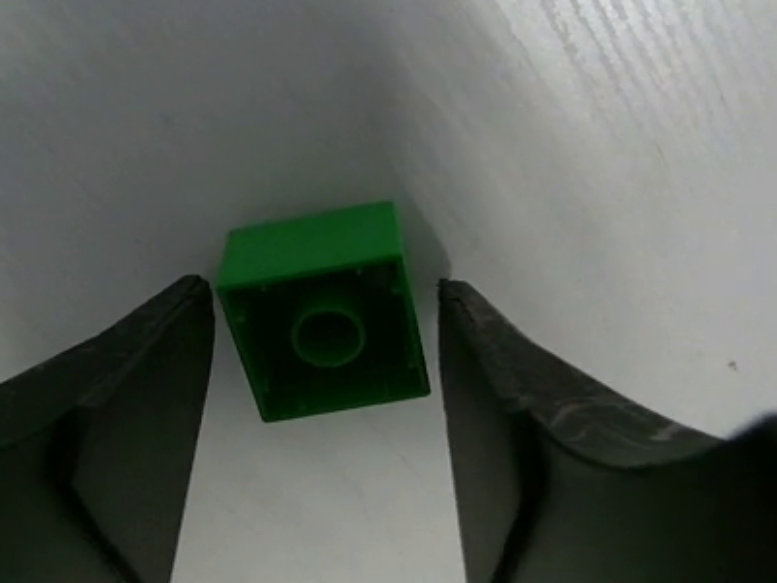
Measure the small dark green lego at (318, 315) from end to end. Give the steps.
Actual size ≈ 3.6 cm
Edges: (301, 218), (336, 409)
Size in pixels = √((336 − 301)² + (409 − 218)²) = 194 px
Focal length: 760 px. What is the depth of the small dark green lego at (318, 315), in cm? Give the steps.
Distance from the camera = focal length × actual size / size in pixels = 760 × 3.6 / 194 = 14.1 cm
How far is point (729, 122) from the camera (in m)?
0.141
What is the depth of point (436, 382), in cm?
16.7
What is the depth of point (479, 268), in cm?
15.4
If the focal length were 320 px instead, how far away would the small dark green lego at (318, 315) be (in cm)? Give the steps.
Distance from the camera = focal length × actual size / size in pixels = 320 × 3.6 / 194 = 5.9 cm
